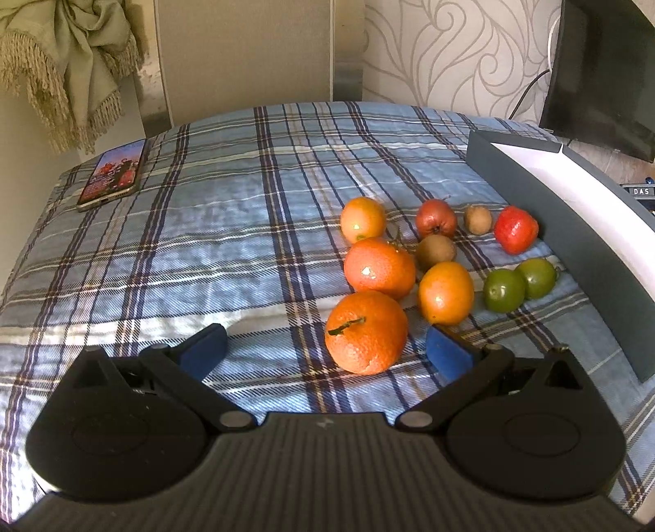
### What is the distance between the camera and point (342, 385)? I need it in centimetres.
I'd say 13.0 cm.

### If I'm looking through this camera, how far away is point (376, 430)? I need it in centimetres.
Its depth is about 5.6 cm.

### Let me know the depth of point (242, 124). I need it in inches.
The camera is 14.1 in from point (242, 124).

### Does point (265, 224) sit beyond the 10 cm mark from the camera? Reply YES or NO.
YES

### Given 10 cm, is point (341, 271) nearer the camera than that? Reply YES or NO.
NO

